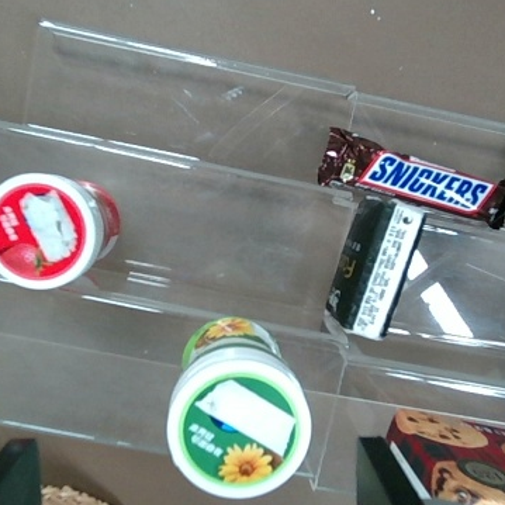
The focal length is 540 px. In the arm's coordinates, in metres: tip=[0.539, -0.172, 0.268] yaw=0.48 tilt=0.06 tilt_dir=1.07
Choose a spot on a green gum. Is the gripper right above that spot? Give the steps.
Green gum: at (241, 418)
Spot straight below the gripper: (202, 386)
Gap right in the image ≈ 0.015 m
Gap up in the image ≈ -0.015 m
Image right, in the arm's axes = (cos(yaw), sin(yaw)) = (cos(0.48), sin(0.48)) = (0.887, 0.462)
Image up, in the arm's axes = (-sin(yaw), cos(yaw)) = (-0.462, 0.887)
Move = gap right * image right + gap up * image up = 0.015 * (0.887, 0.462) + (-0.015) * (-0.462, 0.887) = (0.020, -0.006) m
New position = tip + move = (0.539, -0.172) + (0.020, -0.006) = (0.559, -0.178) m
Distance to move = sqrt(0.020^2 + (-0.006)^2) = 0.021 m
Lined up (within 0.02 m)? 0.021 >= 0.02, so no
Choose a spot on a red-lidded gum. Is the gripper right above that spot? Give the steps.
Red-lidded gum: at (47, 231)
Spot straight below the gripper: (202, 386)
Gap right in the image ≈ -0.072 m
Gap up in the image ≈ 0.058 m
Image right, in the arm's axes = (cos(yaw), sin(yaw)) = (cos(0.48), sin(0.48)) = (0.887, 0.462)
Image up, in the arm's axes = (-sin(yaw), cos(yaw)) = (-0.462, 0.887)
Move = gap right * image right + gap up * image up = -0.072 * (0.887, 0.462) + 0.058 * (-0.462, 0.887) = (-0.091, 0.018) m
New position = tip + move = (0.539, -0.172) + (-0.091, 0.018) = (0.448, -0.154) m
Distance to move = sqrt((-0.091)^2 + 0.018^2) = 0.093 m
Lined up (within 0.02 m)? 0.093 >= 0.02, so no
